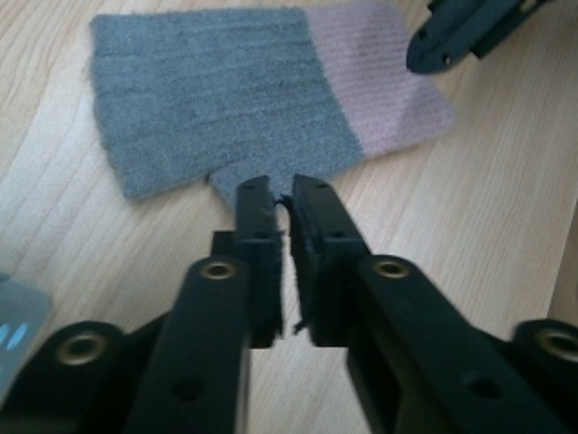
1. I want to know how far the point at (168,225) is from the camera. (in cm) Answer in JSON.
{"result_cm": 16.2}
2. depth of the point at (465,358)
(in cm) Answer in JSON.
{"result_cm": 5.6}
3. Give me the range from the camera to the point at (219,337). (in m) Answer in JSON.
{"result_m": 0.060}
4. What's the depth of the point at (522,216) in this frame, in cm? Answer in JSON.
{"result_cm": 20.8}
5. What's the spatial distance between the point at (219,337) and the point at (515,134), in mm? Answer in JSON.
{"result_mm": 218}
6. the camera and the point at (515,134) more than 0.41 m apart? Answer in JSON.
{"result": false}
